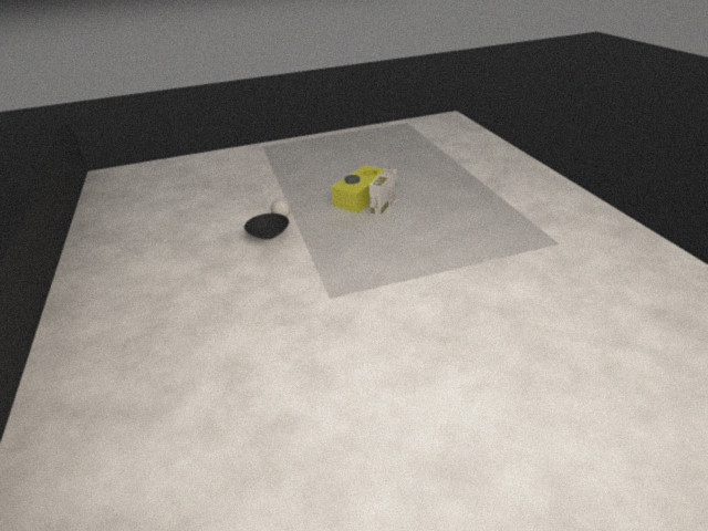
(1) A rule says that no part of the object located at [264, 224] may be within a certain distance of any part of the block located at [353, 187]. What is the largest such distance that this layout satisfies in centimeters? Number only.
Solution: 11.6
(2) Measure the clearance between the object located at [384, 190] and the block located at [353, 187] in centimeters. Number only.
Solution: 1.0
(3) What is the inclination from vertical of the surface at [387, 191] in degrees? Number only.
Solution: 0
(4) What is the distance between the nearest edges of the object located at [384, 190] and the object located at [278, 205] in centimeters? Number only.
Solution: 16.0
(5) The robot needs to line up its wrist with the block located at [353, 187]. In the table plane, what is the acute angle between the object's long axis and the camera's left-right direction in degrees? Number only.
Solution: 55
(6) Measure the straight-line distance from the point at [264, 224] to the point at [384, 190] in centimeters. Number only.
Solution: 24.3
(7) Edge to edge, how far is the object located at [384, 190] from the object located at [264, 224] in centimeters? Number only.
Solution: 16.5
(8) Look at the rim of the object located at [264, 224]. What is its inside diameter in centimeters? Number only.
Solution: 8.0
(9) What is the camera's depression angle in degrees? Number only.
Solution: 35
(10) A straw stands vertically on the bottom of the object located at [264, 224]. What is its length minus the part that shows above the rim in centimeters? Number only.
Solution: 1.8
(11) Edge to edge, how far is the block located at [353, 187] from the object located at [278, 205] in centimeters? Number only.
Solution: 8.9
